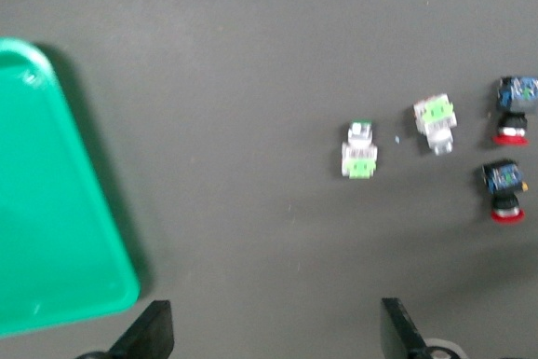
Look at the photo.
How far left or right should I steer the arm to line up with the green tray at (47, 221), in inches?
Left: 12.0 inches

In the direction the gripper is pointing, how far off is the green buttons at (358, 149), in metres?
0.259 metres

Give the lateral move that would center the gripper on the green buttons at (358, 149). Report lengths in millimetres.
Right: 77 millimetres

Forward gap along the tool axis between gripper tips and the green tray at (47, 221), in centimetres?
27.9 centimetres

